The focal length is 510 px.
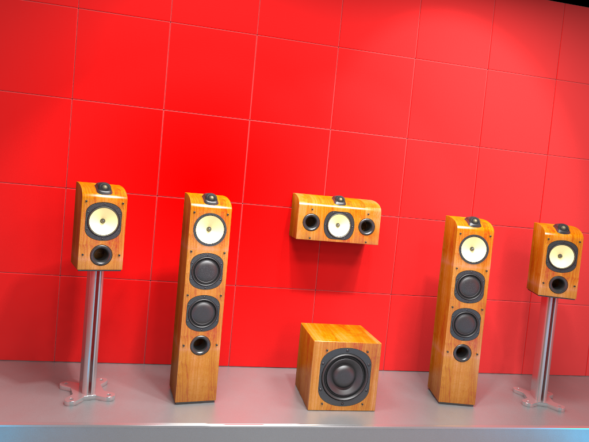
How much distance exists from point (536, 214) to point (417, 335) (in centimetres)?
115

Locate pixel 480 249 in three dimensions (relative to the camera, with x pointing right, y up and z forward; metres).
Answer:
(1.02, -0.16, 2.80)

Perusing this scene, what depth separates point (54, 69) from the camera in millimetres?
2826

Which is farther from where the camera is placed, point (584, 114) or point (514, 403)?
point (584, 114)

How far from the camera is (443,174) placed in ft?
10.8

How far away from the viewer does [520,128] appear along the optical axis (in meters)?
3.36

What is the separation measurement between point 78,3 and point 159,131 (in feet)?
2.67

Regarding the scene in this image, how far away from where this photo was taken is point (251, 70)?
9.91 ft

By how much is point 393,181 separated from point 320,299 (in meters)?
0.88

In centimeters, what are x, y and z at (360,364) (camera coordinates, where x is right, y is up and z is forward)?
(34, -74, 263)

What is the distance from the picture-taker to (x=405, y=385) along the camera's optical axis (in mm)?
3077

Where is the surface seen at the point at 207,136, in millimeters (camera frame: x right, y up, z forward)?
(-513, 499, 3002)

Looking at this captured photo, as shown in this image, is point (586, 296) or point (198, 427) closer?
point (198, 427)

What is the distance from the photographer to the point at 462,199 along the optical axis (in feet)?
10.9

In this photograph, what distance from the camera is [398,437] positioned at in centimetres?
249

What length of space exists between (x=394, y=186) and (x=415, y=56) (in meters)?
0.82

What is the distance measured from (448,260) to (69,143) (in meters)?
2.23

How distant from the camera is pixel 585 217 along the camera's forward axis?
3498 millimetres

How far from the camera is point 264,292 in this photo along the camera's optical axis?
3128mm

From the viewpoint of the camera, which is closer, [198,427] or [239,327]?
[198,427]

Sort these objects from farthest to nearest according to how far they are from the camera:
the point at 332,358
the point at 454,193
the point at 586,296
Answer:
1. the point at 586,296
2. the point at 454,193
3. the point at 332,358

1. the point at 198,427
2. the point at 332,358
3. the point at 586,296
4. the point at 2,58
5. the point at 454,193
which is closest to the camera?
the point at 198,427

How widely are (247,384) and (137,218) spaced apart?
1139 millimetres
